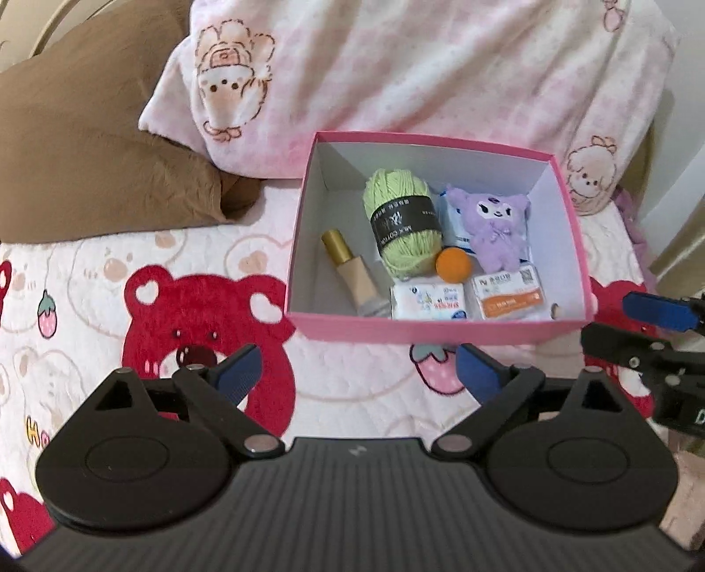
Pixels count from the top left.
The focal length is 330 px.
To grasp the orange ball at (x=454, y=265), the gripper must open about 4.0 centimetres.
